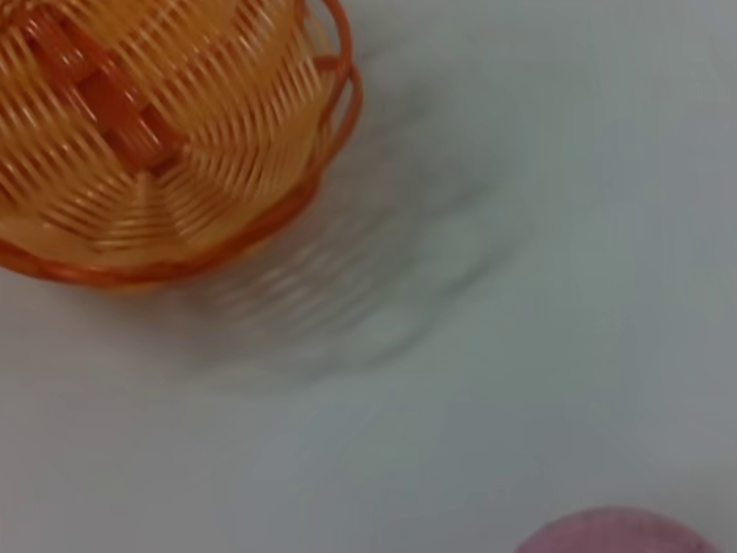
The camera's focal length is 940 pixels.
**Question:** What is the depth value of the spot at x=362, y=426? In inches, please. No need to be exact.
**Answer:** 9 inches, roughly.

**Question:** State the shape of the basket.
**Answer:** Round

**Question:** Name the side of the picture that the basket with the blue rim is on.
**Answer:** The basket's rim is orange-red, not blue, and it is on the left side.

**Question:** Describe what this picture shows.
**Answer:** A woven orange and tan basket sits at the upper left of a pale surface, casting a shadow, with the edge of a pink object showing at the bottom right.

